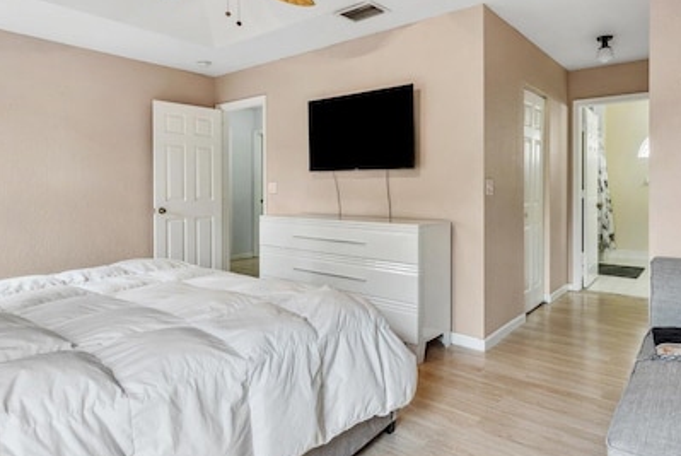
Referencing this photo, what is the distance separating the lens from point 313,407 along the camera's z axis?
1593 mm

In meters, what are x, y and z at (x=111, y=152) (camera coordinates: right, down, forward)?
(-2.07, -0.70, 4.18)

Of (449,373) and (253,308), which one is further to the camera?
(449,373)

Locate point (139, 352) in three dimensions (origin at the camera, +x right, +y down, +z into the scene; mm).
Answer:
(-557, 341, 1323)

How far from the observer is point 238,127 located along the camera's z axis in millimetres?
6900

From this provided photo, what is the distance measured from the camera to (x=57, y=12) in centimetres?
313

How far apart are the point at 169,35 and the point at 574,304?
4.30 meters

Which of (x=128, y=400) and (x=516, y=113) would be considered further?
(x=516, y=113)

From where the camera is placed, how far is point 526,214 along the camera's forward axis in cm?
387

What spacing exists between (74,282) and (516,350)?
2.72 metres

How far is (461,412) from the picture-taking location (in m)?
2.35

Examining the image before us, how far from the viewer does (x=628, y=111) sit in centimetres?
626

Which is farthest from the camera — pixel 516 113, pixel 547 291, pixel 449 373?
pixel 547 291

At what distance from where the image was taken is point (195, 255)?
186 inches

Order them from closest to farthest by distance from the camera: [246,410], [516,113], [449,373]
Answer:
[246,410] → [449,373] → [516,113]

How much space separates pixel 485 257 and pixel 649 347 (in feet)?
4.40

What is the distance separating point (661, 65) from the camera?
227cm

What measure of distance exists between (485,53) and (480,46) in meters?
0.06

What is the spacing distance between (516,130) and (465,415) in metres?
2.20

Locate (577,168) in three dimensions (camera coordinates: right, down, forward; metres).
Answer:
(2.50, -0.64, 4.57)

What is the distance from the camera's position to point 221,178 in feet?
16.0

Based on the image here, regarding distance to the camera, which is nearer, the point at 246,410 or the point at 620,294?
the point at 246,410

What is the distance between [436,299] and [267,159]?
2.29 metres
